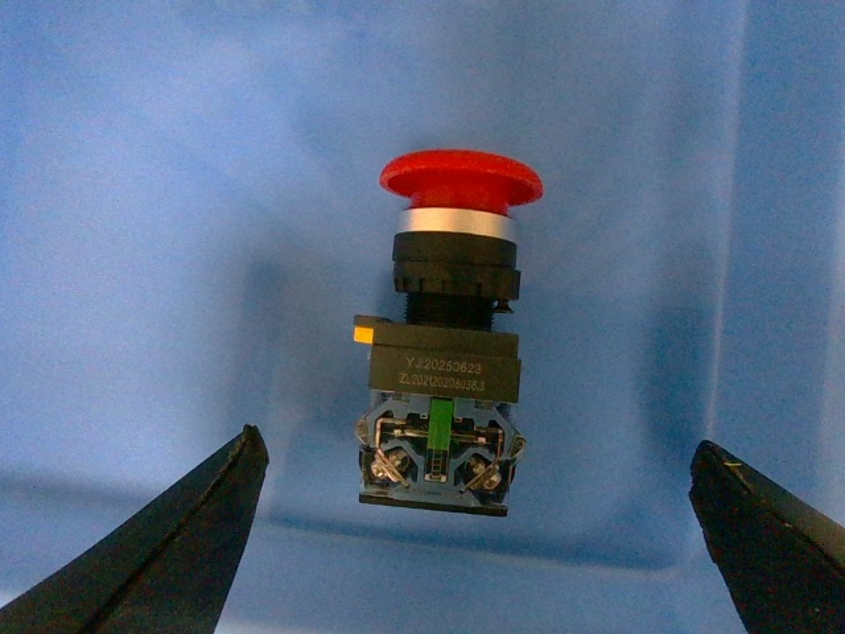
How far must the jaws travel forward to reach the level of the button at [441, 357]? about 1.4 centimetres
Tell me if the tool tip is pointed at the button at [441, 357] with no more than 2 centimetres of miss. yes
